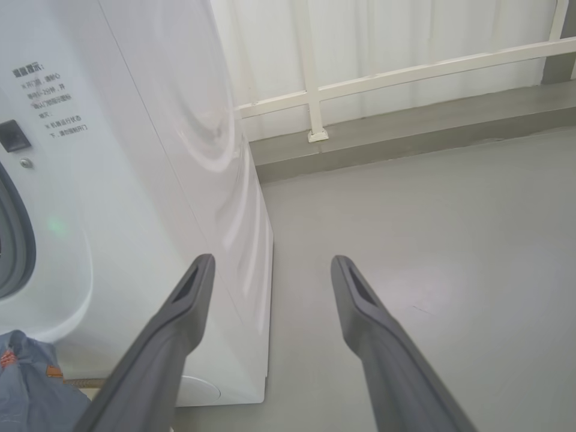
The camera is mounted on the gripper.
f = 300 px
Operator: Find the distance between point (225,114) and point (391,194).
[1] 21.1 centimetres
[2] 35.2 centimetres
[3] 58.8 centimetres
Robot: [3] 58.8 centimetres
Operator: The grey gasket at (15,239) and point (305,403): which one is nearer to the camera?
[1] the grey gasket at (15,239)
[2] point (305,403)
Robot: [1] the grey gasket at (15,239)
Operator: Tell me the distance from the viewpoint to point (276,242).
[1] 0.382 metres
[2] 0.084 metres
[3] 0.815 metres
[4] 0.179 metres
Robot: [3] 0.815 metres
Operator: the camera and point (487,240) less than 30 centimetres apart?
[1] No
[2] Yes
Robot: [1] No
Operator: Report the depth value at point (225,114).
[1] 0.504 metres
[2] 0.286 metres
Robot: [1] 0.504 metres
